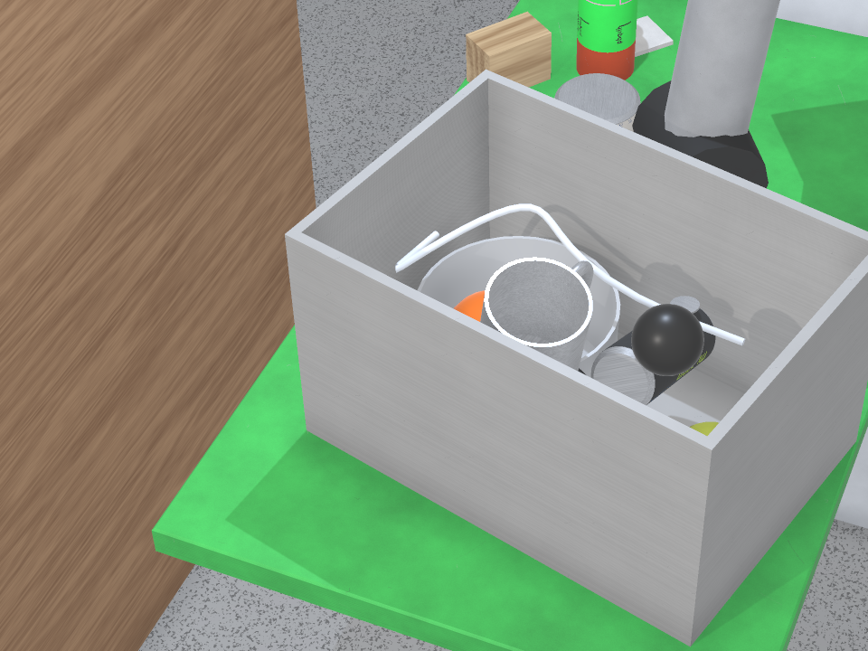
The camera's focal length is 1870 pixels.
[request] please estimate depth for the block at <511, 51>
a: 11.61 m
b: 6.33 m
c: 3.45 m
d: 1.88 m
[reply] d: 1.88 m
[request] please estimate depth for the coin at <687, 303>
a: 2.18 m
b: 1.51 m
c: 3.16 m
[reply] b: 1.51 m
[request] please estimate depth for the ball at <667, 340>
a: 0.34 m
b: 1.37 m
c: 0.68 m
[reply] b: 1.37 m
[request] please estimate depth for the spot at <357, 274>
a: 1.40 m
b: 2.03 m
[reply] a: 1.40 m
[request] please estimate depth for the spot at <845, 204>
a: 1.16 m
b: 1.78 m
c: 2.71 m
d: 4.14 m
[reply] b: 1.78 m
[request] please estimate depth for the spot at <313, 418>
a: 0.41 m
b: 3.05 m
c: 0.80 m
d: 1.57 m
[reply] d: 1.57 m
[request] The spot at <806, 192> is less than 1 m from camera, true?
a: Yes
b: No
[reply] b: No
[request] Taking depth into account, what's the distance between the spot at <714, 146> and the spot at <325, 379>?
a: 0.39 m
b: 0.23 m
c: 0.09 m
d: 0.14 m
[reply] a: 0.39 m
